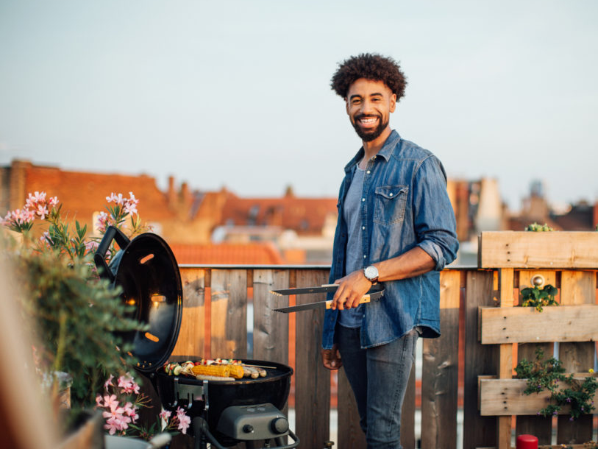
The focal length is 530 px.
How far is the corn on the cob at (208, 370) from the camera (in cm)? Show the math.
Opposite edges: (191, 370), (229, 371)
True size: about 18.0 cm
Apparent size = sqrt((229 - 191)^2 + (371 - 370)^2) = 38 px
Distance from the camera = focal length * true size / apparent size = 530 * 18.0 / 38 = 251.1 cm
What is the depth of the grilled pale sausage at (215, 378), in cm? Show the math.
Opposite edges: (196, 377), (235, 380)
True size: about 17.6 cm
Apparent size = sqrt((235 - 196)^2 + (380 - 377)^2) = 39 px
Distance from the camera = focal length * true size / apparent size = 530 * 17.6 / 39 = 239.2 cm
